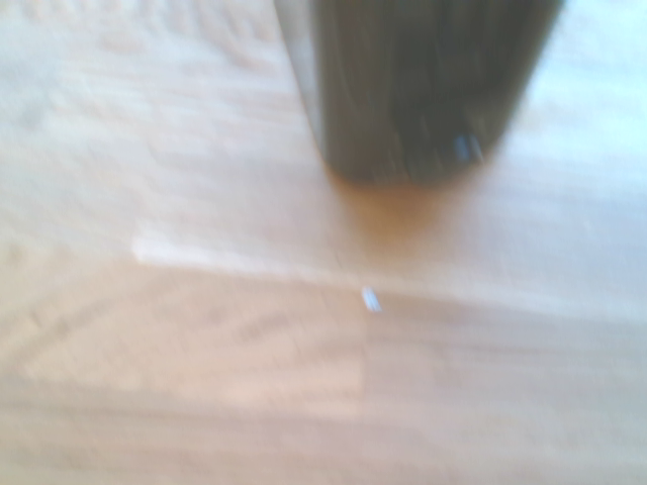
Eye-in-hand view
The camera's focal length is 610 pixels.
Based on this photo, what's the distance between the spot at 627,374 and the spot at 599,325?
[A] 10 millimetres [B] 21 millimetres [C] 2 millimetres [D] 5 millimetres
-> B
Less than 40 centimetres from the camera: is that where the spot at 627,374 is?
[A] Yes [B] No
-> A
